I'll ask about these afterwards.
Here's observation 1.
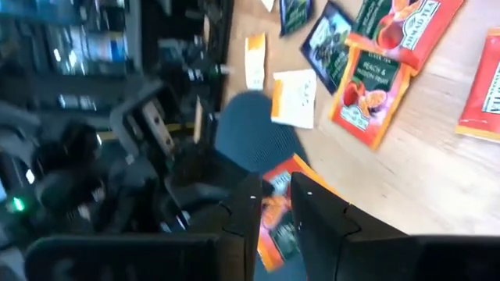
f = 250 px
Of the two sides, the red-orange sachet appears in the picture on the right.
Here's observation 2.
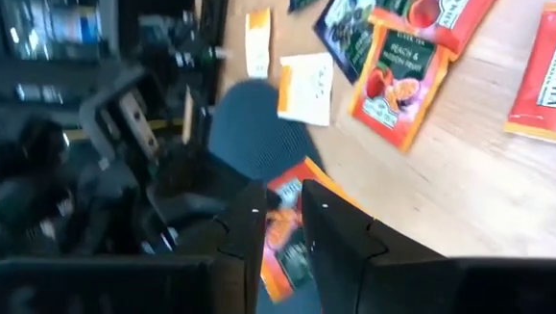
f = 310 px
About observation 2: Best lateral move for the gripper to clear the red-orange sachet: left.
